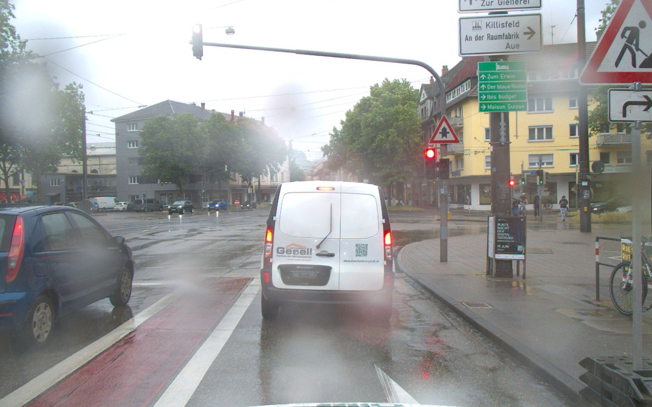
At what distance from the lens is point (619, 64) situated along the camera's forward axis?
3777 mm

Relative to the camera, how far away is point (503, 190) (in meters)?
11.6

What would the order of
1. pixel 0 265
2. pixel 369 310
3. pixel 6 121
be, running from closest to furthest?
pixel 0 265 → pixel 369 310 → pixel 6 121

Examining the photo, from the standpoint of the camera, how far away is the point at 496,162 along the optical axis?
38.6 feet

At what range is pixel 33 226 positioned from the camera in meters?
5.67

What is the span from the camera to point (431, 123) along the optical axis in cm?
1203

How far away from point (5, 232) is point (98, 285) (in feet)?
5.84

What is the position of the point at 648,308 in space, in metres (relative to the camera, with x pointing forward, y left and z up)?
(7.03, -4.06, -1.32)

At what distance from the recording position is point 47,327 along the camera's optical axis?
574 cm

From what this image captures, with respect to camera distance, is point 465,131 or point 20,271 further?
point 465,131

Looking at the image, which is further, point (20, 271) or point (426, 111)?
point (426, 111)

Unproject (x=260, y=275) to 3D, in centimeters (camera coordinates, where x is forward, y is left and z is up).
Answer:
(674, 87, -88)

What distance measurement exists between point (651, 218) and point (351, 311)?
3209 centimetres

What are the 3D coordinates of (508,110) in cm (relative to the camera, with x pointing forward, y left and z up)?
(1141, -368, 178)

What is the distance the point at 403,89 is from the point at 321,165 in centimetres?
581

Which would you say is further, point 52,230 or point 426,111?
point 426,111

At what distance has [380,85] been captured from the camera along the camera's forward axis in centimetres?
1205

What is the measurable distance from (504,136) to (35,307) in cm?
932

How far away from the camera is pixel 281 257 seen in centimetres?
687

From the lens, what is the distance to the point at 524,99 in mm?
11356

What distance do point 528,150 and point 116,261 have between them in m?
8.31

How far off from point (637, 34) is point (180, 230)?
26.9 metres

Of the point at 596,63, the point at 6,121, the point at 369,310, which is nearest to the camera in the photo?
the point at 596,63
